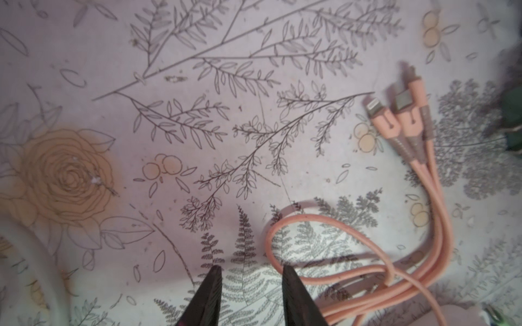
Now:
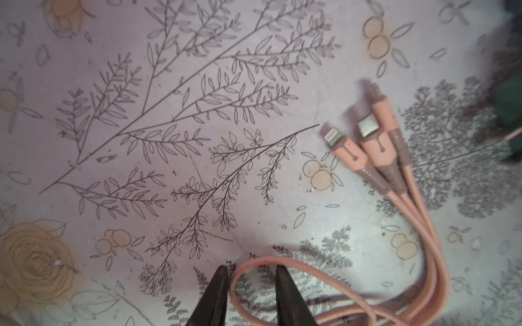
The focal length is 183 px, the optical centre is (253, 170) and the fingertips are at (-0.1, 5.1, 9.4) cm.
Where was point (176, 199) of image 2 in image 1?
[237, 135]
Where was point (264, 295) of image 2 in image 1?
[298, 244]
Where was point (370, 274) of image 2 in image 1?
[389, 236]
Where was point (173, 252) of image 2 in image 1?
[221, 188]
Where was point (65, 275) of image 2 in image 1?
[100, 196]
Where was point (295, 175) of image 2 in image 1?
[346, 133]
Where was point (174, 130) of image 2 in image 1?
[248, 67]
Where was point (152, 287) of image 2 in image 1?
[193, 221]
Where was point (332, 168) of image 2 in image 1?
[377, 134]
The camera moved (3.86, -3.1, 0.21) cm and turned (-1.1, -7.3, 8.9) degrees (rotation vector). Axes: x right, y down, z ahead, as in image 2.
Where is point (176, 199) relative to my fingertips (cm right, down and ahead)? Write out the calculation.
Same point in image 1: (237, 135)
Lens distortion: small
Corrected for the turn = (237, 135) rotated by (1.1, 7.3, -8.9) degrees = (255, 133)
Shift in x = 255 - 176 = 79 px
Pixels from centre = 255 - 253 = 2 px
Depth = (focal length * move right - pixels from centre * move ahead) / shift = (183 * 3.86 - 2 * 0.21) / 79 = (706.38 - 0.42) / 79 = 705.96 / 79 = 8.9 cm
Right of the camera = (x - centre x) * depth / focal length = (176 - 253) * 8.9 / 183 = -3.7 cm
Down from the camera = (y - centre y) * depth / focal length = (199 - 170) * 8.9 / 183 = 1.4 cm
Offset = (right, down, depth) - fingertips = (-3.7, 1.4, 8.9) - (-0.1, 5.1, 9.4) = (-3.6, -3.7, -0.5) cm
Would closing now pinch that exact spot? no
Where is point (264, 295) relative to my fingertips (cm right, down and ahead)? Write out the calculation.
Same point in image 1: (298, 244)
Lens distortion: small
Corrected for the turn = (298, 244) rotated by (1.1, 7.3, -8.9) degrees = (334, 233)
Shift in x = 334 - 264 = 70 px
Pixels from centre = 334 - 253 = 81 px
Depth = (focal length * move right - pixels from centre * move ahead) / shift = (183 * 3.86 - 81 * 0.21) / 70 = (706.38 - 17.01) / 70 = 689.37 / 70 = 9.8 cm
Right of the camera ~ 0.6 cm
Down from the camera ~ 6.3 cm
Offset = (right, down, depth) - fingertips = (0.6, 6.3, 9.8) - (-0.1, 5.1, 9.4) = (0.7, 1.2, 0.4) cm
Would closing now pinch that exact spot? maybe
